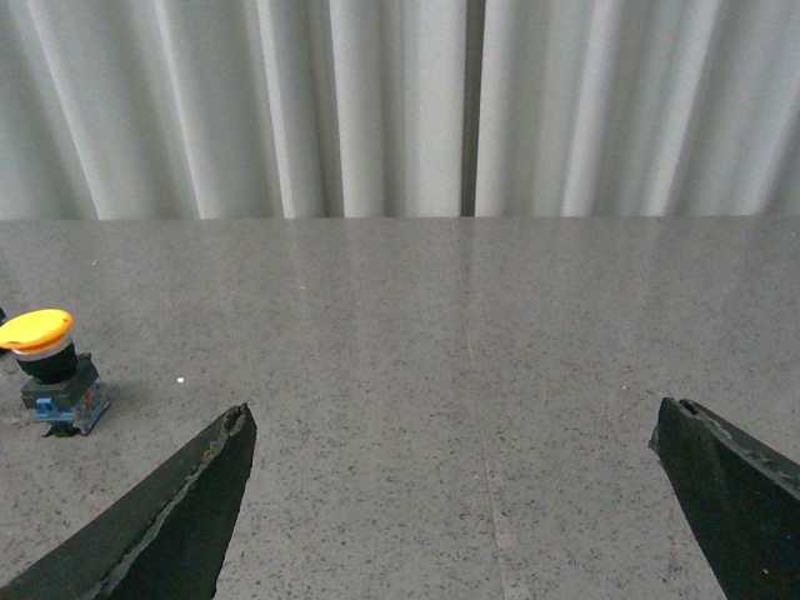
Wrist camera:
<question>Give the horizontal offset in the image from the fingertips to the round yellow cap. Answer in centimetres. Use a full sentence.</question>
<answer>Centering the tool tip on the round yellow cap calls for a sideways translation of 22.4 centimeters left.</answer>
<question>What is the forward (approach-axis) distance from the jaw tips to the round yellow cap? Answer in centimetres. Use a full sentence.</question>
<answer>To be level with the round yellow cap, the gripper must still advance 16.5 centimeters.</answer>
